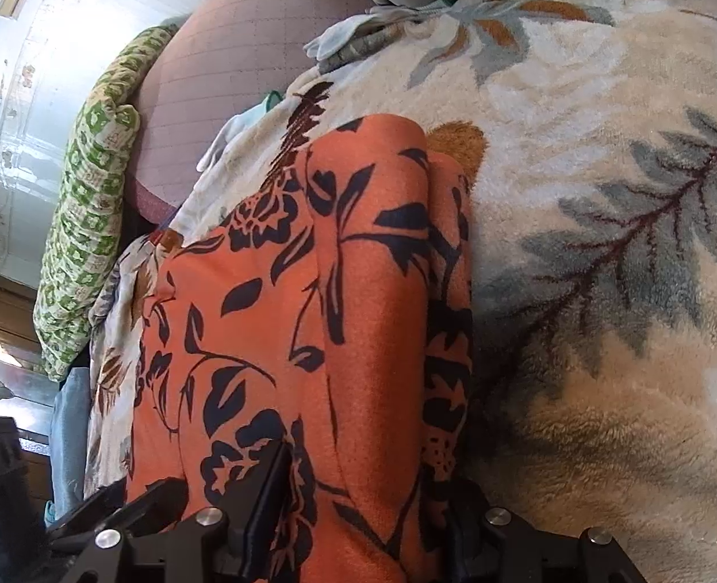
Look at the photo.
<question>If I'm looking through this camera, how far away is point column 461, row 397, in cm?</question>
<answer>Roughly 8.8 centimetres.</answer>
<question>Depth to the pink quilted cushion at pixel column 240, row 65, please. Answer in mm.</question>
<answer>Roughly 358 millimetres.</answer>
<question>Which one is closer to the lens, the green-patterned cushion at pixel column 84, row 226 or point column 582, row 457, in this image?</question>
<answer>Point column 582, row 457.</answer>
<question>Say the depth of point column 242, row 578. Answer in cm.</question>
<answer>Roughly 5.4 centimetres.</answer>
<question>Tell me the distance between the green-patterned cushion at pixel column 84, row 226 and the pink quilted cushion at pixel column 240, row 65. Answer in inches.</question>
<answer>Roughly 13.6 inches.</answer>
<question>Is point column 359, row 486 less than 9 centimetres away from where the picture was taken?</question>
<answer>Yes.</answer>
